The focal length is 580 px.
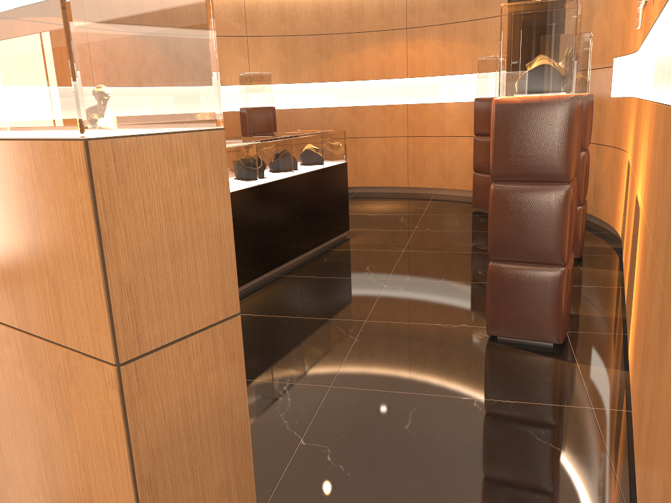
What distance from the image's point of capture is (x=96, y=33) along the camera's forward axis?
121 cm

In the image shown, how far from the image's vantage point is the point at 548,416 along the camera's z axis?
2.79 metres

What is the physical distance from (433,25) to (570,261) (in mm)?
6397

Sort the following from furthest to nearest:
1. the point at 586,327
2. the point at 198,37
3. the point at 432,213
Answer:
the point at 432,213
the point at 586,327
the point at 198,37

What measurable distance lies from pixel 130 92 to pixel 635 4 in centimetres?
566

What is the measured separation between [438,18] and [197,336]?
8.41 metres

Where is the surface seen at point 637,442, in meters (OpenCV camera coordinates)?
(1.14, 0.72, 2.19)

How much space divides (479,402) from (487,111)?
5314 mm

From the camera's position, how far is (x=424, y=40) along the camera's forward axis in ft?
29.5

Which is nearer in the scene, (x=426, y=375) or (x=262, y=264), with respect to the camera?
(x=426, y=375)

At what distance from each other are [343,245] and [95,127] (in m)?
5.12

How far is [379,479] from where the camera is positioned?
2381 mm

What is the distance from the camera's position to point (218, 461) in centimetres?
164

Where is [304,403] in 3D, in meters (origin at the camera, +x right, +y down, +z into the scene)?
(-0.16, 0.79, 3.01)

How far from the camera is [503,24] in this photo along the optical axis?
324cm

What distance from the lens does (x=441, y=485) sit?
2329mm

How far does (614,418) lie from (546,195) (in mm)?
1259

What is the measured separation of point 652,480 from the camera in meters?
1.63

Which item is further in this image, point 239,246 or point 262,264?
point 262,264

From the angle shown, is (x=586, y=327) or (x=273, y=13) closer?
(x=586, y=327)

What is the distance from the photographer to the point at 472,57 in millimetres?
8578

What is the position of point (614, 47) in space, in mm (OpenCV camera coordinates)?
(2943, -2155, 6134)

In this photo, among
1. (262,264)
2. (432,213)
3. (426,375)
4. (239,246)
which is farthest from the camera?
(432,213)
